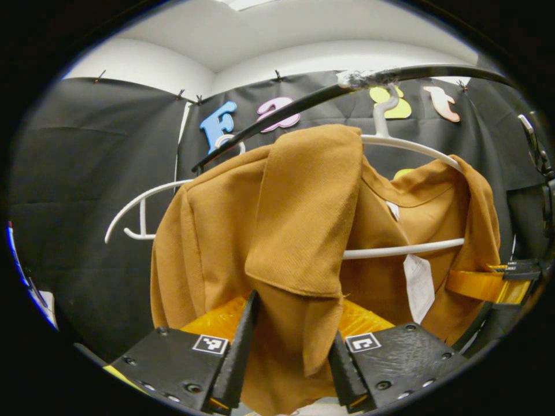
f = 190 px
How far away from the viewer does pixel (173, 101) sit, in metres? 0.819
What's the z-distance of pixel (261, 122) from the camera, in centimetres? 21.6
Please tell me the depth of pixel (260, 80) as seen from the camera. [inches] 32.5
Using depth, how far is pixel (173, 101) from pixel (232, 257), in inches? 48.1
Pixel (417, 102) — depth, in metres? 0.511
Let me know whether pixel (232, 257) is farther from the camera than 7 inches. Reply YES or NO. NO
